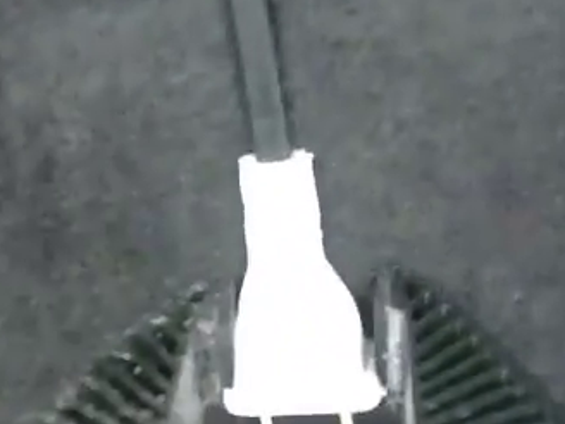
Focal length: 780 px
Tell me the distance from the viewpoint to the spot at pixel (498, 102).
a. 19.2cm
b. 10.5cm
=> b. 10.5cm
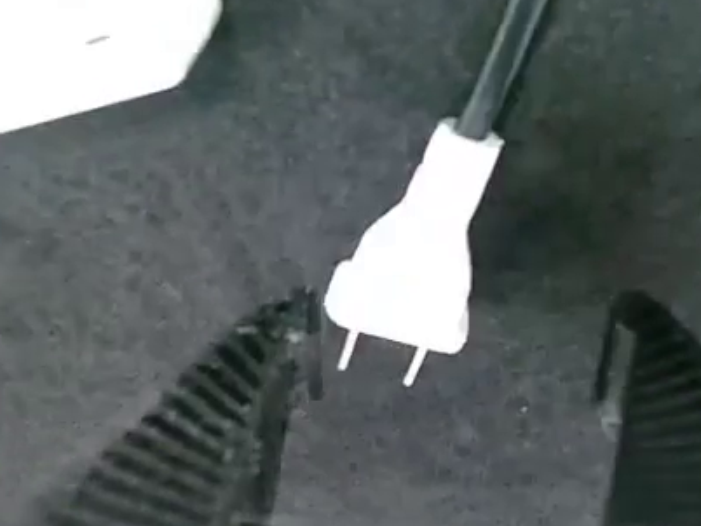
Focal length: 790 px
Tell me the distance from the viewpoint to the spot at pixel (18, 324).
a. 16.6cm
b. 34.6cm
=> a. 16.6cm
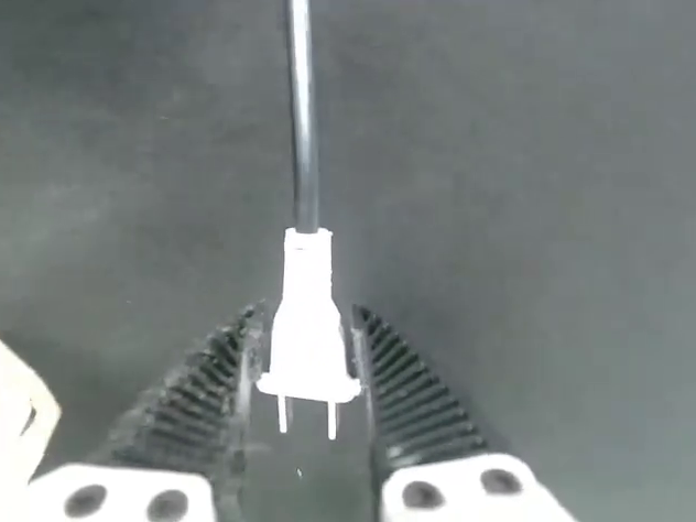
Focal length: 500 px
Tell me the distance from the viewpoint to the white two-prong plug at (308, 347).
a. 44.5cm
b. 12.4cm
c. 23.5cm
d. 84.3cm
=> b. 12.4cm
